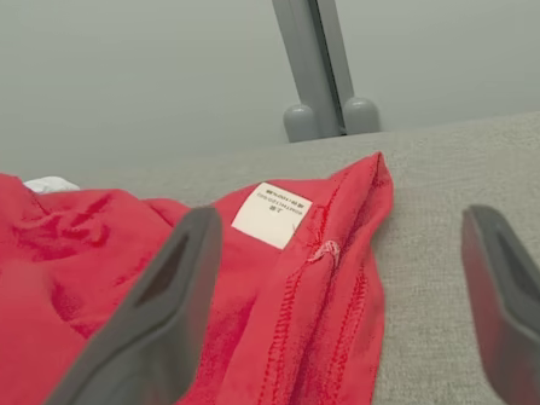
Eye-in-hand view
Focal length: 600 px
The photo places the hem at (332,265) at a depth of 22 cm.
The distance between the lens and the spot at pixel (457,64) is 61 cm.
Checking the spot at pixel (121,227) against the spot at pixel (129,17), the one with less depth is the spot at pixel (121,227).
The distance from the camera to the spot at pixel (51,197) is 31 cm.
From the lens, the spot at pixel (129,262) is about 26 cm away.
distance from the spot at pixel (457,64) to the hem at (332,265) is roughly 46 cm
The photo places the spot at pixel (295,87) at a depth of 67 cm.
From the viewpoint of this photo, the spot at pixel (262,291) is 21 cm away.
